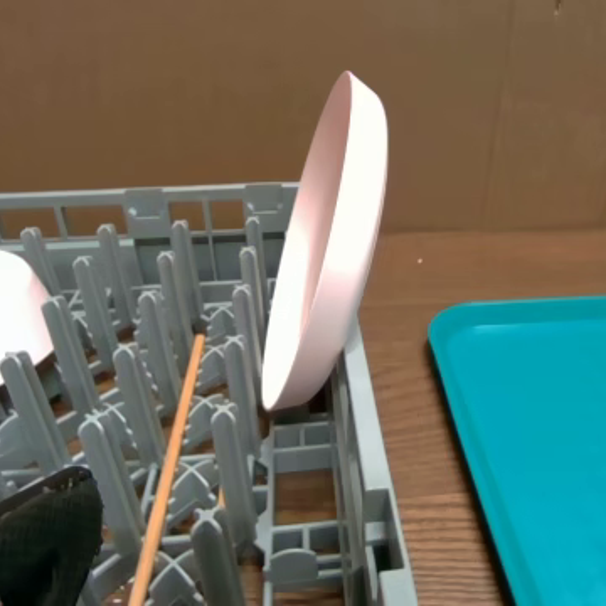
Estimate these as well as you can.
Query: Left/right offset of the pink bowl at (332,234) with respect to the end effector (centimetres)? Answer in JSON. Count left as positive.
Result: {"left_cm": 1.2}
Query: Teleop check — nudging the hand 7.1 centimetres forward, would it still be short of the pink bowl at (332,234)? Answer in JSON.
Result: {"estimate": true}
